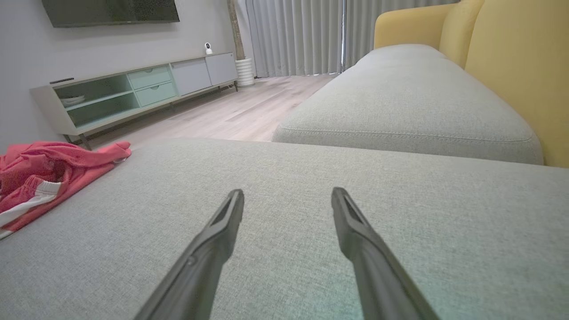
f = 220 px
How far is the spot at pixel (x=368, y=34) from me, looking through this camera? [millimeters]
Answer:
About 2952 mm.
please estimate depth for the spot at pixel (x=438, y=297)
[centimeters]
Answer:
About 12 cm.
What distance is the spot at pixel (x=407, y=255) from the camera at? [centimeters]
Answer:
About 14 cm.
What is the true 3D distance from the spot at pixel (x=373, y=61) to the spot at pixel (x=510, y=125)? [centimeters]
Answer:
About 101 cm.
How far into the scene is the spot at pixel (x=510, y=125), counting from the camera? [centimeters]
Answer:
About 39 cm.
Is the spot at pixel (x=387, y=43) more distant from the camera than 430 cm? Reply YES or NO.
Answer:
NO.
